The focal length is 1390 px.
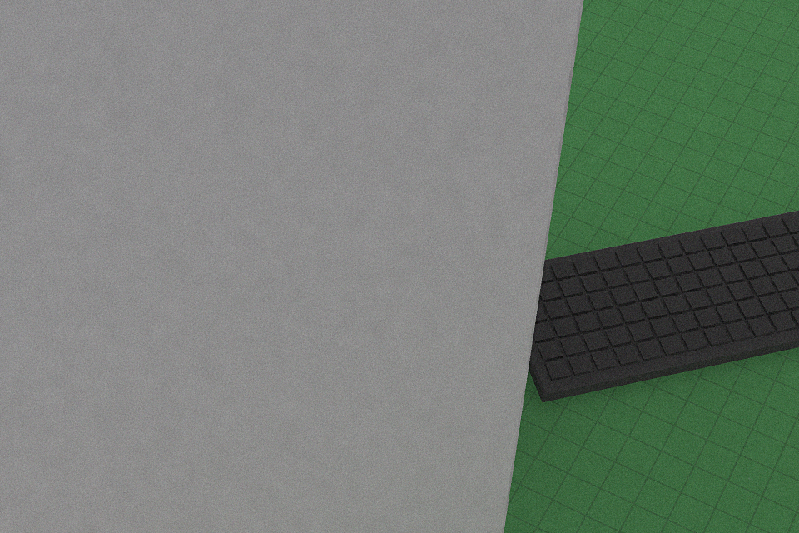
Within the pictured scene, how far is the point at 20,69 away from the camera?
0.43m

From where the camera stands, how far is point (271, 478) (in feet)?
2.12

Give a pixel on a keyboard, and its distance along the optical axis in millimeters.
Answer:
(667, 306), 1115 millimeters

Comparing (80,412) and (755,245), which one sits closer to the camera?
(80,412)

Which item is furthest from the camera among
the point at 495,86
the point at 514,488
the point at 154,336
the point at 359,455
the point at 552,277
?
the point at 552,277

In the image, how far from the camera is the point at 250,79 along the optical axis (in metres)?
0.46

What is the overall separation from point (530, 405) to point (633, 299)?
129 mm

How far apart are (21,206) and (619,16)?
1.00 meters

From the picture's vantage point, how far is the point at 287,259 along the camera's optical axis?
53.5 centimetres

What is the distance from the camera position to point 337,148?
0.50 m

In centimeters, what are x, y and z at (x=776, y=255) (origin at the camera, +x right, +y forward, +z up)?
(31.5, 115.8, 0.9)

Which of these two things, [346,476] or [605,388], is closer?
[346,476]

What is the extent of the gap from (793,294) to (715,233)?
0.09 meters

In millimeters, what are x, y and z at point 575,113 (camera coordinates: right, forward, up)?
(163, 1287, 142)

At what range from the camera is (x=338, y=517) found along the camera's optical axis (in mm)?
689

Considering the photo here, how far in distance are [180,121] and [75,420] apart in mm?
166

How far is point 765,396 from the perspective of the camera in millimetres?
1080

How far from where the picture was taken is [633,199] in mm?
1216
